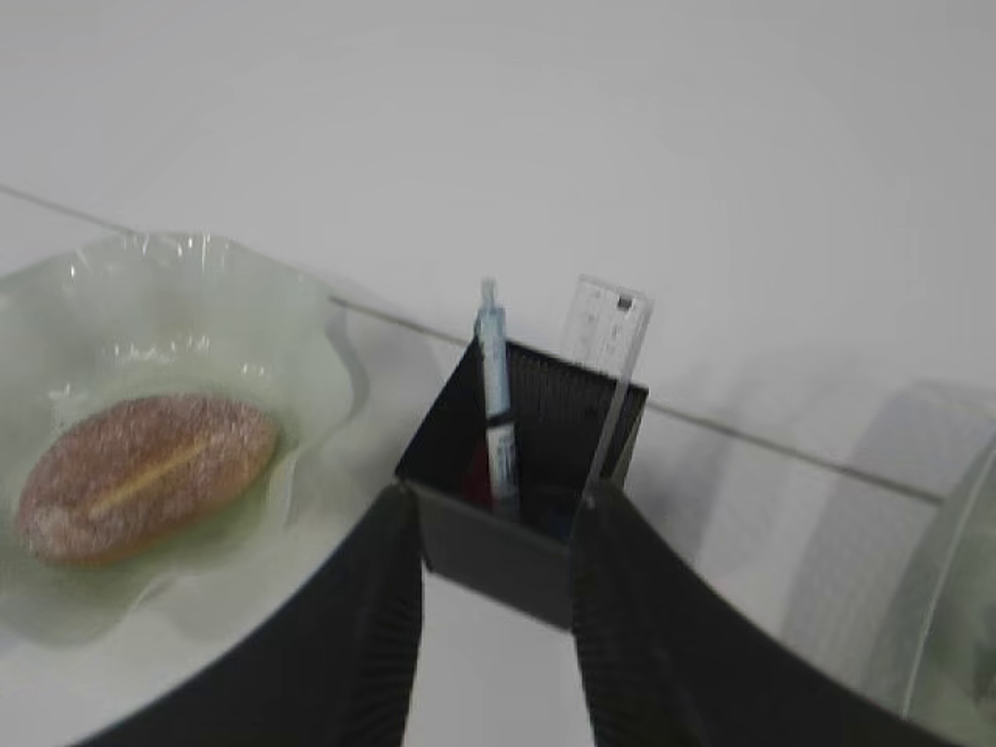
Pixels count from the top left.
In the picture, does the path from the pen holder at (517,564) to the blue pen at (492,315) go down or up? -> up
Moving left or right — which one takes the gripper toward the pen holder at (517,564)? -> right
